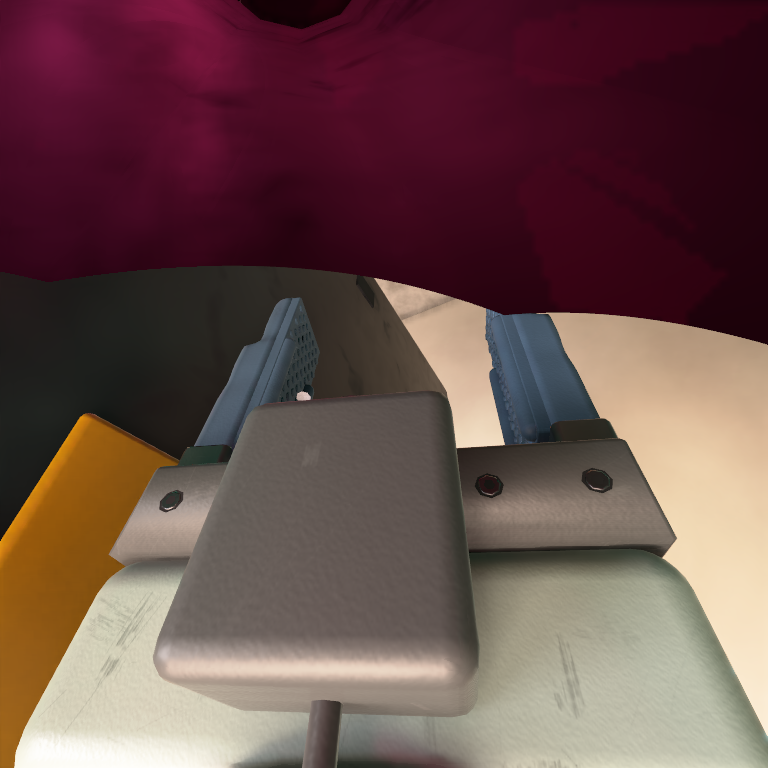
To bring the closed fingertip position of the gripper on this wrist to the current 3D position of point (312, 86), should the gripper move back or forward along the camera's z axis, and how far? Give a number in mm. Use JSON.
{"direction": "back", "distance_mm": 93}

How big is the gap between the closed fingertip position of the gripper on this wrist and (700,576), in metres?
0.74

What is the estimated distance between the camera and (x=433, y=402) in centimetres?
5.4

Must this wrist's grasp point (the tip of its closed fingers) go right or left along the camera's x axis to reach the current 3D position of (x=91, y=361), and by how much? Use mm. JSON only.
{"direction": "left", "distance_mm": 94}

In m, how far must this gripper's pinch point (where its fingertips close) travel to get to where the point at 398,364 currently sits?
0.22

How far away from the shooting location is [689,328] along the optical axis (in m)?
0.85

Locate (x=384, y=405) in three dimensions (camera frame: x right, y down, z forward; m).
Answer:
(0.000, 0.003, 0.055)

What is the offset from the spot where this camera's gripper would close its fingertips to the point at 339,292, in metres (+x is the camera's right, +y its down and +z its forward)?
(-0.039, -0.044, 0.144)

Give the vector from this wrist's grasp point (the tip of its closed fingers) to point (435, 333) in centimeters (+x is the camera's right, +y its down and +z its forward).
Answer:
(16.0, -13.4, 108.1)

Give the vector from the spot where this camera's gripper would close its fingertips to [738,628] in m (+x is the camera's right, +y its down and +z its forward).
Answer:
(0.501, 0.376, 0.396)

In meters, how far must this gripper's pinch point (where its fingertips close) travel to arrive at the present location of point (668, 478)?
0.77

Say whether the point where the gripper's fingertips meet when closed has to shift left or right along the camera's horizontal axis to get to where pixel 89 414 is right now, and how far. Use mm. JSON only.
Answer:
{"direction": "left", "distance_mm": 90}

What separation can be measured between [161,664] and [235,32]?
157 mm

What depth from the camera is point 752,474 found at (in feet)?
2.12

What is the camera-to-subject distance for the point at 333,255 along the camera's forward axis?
2.0 centimetres

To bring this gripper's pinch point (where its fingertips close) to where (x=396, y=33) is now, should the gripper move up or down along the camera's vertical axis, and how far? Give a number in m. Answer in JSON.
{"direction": "up", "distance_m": 0.049}

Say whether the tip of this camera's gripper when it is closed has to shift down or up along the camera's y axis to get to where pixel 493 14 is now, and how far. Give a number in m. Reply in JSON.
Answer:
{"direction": "up", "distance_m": 0.026}

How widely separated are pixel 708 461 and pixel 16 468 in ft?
2.95

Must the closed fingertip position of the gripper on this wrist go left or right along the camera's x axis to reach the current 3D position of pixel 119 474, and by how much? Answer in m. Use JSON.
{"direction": "left", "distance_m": 0.082}

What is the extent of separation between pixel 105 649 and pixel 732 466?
890 millimetres
